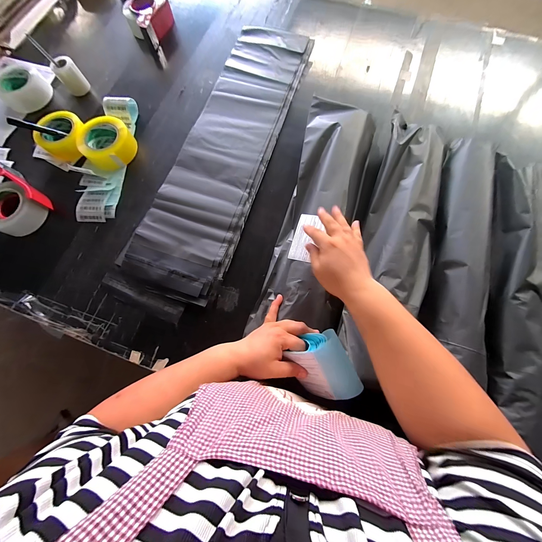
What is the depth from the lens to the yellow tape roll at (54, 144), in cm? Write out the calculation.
Edge pixels: (63, 110), (63, 162)
Physical size parallel to the image plane ≈ 13.5 cm
Apparent size = 162 − 110 = 52 px
Focal length ≈ 230 px
Depth = focal length × physical size ÷ apparent size = 230 × 13.5 ÷ 52 = 59.7 cm
